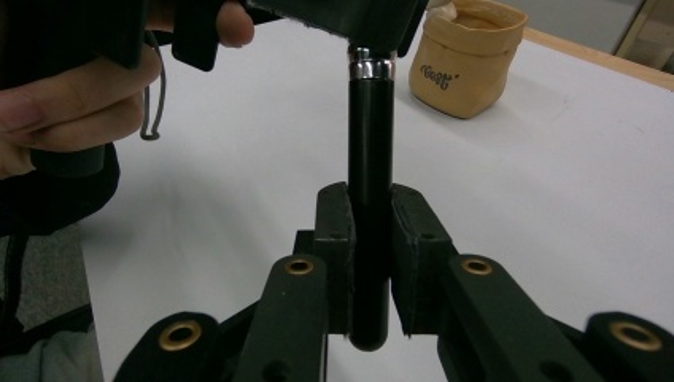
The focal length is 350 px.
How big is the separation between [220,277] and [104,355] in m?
0.063

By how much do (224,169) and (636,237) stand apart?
278 mm

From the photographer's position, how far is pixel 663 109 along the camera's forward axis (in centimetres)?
31.1

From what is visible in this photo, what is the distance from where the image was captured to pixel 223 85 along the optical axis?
0.357 m

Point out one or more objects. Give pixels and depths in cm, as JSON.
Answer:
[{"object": "black handle", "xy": [371, 159], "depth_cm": 8.2}]

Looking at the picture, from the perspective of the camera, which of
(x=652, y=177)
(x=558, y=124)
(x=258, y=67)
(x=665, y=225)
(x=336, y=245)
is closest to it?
(x=336, y=245)

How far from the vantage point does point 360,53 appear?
0.257 feet

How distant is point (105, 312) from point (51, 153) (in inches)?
3.68

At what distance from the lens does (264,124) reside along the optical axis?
0.304m

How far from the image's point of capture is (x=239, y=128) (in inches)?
11.84

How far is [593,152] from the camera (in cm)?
27.1

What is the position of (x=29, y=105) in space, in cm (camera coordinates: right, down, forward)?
(-10.1, -2.8, 11.3)

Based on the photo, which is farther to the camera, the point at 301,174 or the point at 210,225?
the point at 301,174

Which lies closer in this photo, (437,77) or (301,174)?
(301,174)

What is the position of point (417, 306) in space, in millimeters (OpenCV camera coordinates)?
(17, 24, 71)

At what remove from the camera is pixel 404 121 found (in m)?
0.305

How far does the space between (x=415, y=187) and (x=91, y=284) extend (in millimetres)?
209

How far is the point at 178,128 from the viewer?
302 millimetres
